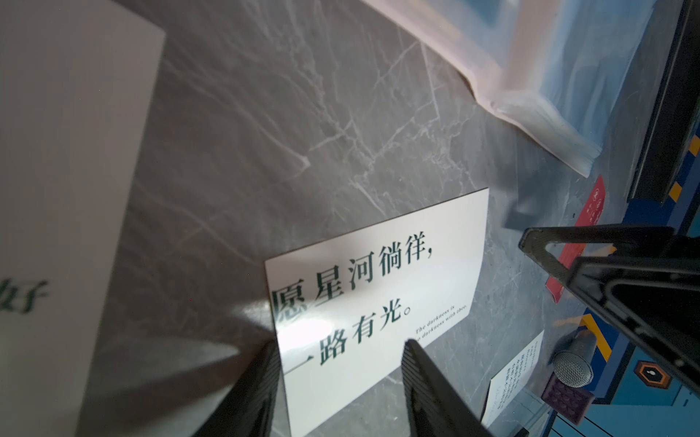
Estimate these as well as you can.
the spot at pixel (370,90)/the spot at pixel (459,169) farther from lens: the spot at pixel (459,169)
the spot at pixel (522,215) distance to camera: 197 mm
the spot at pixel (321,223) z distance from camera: 94 mm
